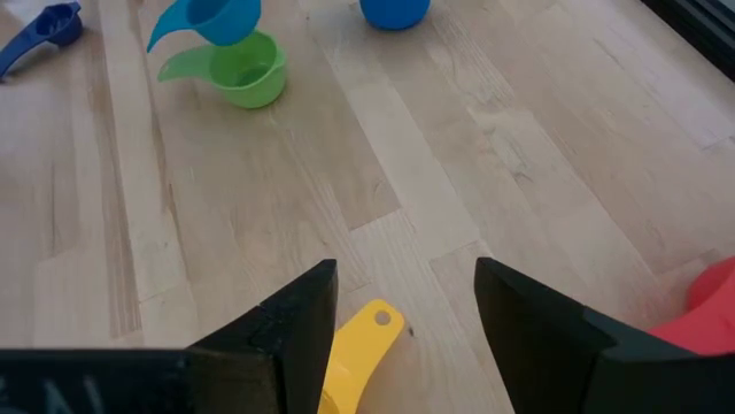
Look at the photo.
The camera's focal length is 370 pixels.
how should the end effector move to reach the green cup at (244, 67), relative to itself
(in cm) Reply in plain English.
13.7 cm left, 6.0 cm up and 30.2 cm forward, gripper frame.

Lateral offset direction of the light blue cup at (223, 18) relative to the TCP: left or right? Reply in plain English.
Left, as far as I can tell.

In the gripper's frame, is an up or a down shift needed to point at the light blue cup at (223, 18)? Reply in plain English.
In the end effector's frame, the vertical direction toward the light blue cup at (223, 18) is up.

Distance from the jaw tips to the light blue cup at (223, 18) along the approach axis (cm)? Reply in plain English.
23.0 cm from the fingertips.

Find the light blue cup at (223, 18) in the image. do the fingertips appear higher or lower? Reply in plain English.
In the image, the fingertips appear lower than the light blue cup at (223, 18).

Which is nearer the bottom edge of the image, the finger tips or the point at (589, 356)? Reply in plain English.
The point at (589, 356) is nearer the bottom of the image than the finger tips.

